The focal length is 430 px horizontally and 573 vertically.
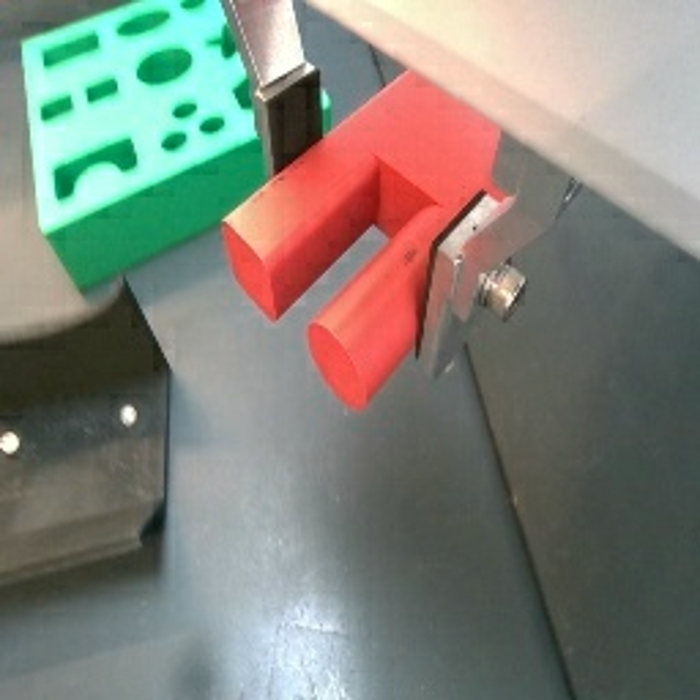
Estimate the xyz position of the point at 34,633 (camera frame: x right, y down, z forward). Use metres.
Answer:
(-0.169, 0.117, 0.233)

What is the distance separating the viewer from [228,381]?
297mm

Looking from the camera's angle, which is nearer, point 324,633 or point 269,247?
point 269,247

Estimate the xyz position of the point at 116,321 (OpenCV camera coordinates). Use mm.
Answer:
(-136, -13, 255)

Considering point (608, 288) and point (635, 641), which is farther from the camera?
point (608, 288)

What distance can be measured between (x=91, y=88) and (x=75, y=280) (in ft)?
0.48

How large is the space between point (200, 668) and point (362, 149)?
8.24 inches

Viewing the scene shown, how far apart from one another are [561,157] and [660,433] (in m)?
0.18

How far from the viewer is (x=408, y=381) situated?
0.29 metres

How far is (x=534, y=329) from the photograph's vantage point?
0.26 m

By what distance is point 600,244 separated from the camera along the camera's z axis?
0.23 metres

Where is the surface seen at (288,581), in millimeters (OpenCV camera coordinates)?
(-30, 98, 239)

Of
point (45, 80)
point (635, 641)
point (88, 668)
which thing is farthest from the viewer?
point (45, 80)

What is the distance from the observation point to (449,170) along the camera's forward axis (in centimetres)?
14.6

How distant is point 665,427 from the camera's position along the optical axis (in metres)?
0.19

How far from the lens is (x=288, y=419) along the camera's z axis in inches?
11.14

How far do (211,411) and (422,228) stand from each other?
0.20 m

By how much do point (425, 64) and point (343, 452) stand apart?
0.22m

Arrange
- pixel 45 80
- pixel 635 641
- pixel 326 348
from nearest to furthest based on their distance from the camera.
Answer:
pixel 326 348, pixel 635 641, pixel 45 80

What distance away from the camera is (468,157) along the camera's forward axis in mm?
149

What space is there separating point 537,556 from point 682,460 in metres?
0.08

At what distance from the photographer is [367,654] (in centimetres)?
22.2

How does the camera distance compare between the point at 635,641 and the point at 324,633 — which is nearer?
the point at 635,641
